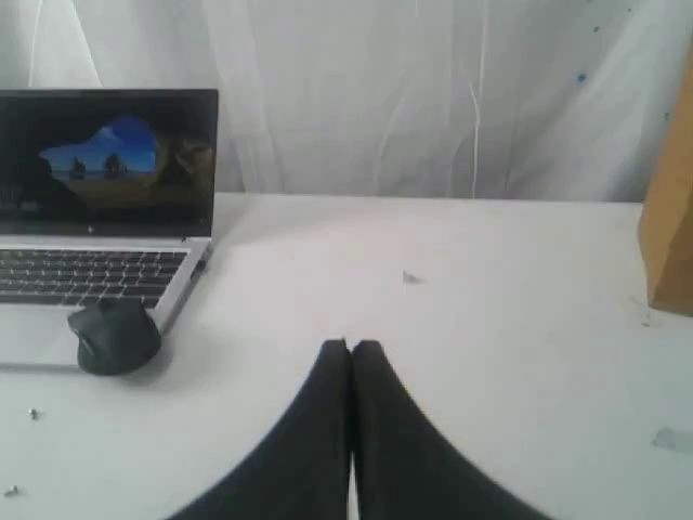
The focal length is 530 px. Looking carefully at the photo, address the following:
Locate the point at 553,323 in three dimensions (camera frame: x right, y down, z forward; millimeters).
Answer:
(207, 86, 530)

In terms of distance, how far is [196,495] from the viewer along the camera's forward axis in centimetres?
38.8

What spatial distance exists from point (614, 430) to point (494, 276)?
0.21m

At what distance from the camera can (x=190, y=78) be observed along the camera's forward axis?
814 millimetres

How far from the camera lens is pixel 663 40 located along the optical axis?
669 mm

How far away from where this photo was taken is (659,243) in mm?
538

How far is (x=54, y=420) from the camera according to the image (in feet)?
1.48

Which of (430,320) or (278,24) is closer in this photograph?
(430,320)

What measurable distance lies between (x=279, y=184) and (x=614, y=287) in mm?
529

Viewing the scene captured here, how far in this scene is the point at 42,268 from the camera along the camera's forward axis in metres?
0.62

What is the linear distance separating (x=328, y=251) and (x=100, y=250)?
274 millimetres

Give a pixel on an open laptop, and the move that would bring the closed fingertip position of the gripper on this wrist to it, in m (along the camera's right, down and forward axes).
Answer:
[103, 207], offset (-0.304, -0.068, 0.553)

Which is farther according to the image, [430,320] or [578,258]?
[578,258]

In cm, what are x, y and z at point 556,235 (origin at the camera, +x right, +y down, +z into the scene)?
(26.2, 0.0, 66.4)

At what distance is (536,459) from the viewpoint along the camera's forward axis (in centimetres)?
40.3

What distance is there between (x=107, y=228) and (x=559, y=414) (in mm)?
551

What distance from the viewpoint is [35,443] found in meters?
0.43

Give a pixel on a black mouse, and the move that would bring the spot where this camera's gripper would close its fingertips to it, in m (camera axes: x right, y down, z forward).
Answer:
(114,337), offset (-0.204, 0.057, 0.352)

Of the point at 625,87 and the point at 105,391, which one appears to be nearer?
the point at 105,391
